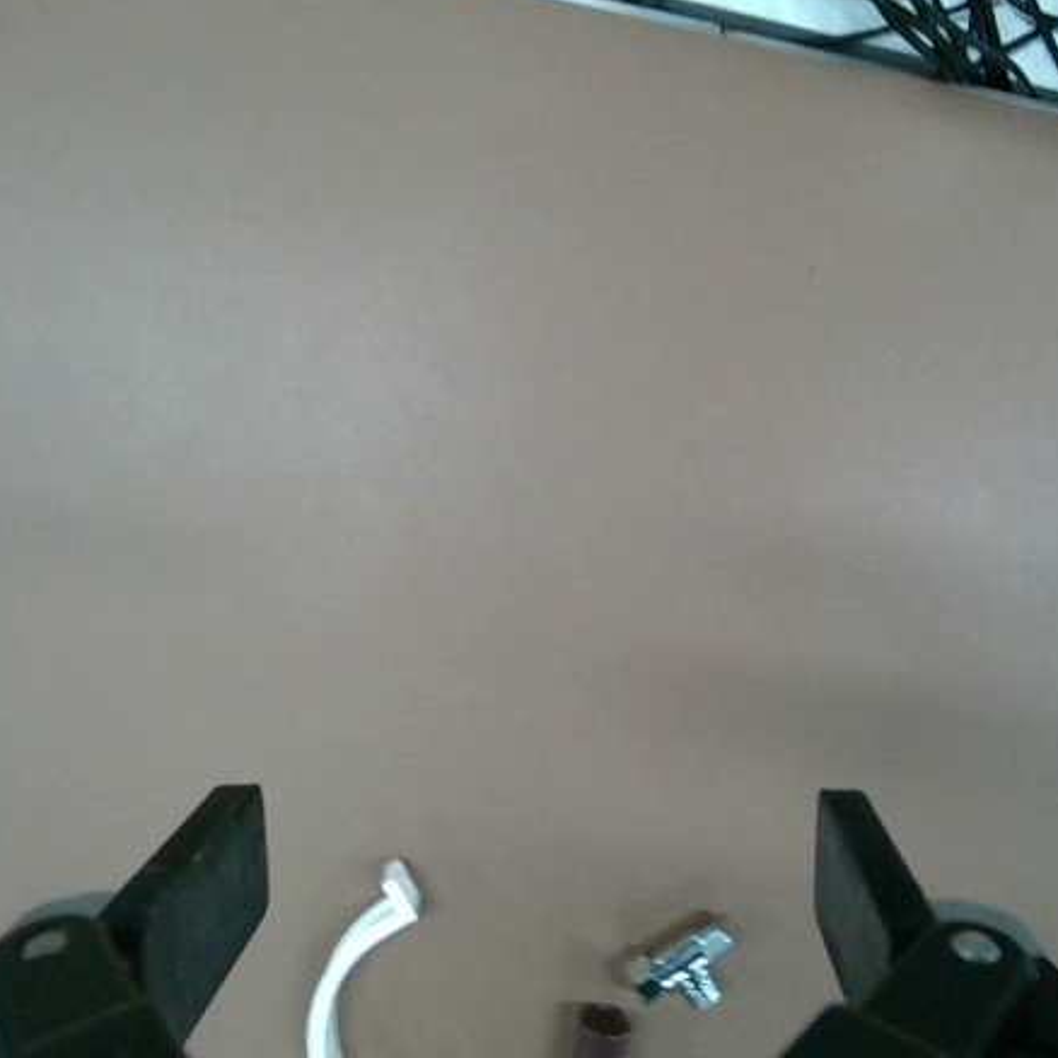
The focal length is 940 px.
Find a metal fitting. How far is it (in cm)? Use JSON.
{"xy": [675, 962], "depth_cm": 51.0}
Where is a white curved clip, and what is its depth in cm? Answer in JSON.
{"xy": [394, 911], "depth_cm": 50.8}
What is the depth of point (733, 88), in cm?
51.4
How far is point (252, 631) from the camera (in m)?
0.518
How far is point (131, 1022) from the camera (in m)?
0.087
